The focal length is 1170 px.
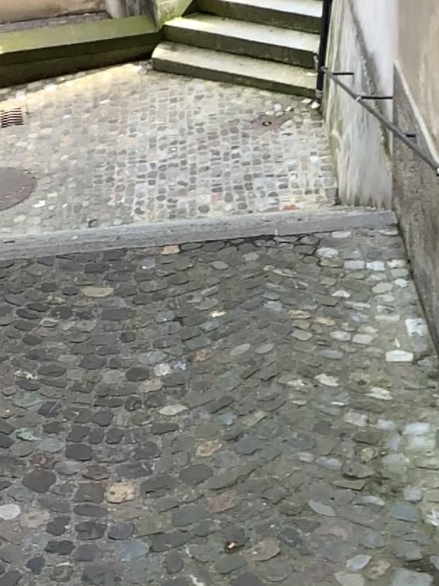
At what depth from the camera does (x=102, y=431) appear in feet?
14.3

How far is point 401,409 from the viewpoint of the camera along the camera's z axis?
436 centimetres

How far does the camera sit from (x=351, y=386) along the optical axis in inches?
177

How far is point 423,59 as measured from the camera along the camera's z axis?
14.0 feet

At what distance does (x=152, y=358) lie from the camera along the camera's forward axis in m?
4.70

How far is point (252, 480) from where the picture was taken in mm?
4099

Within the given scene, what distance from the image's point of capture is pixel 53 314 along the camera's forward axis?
16.4 ft

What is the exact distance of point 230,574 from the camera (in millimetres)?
3725
